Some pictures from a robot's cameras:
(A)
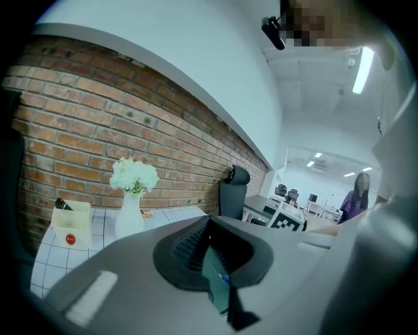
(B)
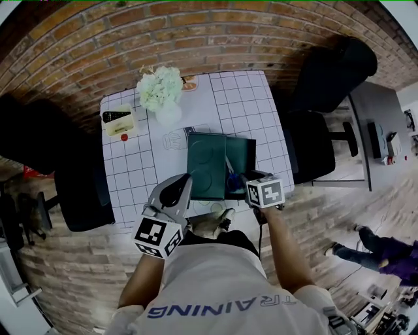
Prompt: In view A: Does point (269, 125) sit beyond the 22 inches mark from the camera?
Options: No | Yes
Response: Yes

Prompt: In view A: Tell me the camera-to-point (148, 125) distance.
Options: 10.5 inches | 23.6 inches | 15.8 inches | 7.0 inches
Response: 15.8 inches

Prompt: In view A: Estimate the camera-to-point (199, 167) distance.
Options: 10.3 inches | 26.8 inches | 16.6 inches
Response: 26.8 inches

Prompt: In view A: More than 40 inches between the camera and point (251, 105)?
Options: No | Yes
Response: No

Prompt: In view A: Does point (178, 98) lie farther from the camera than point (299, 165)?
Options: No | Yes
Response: No

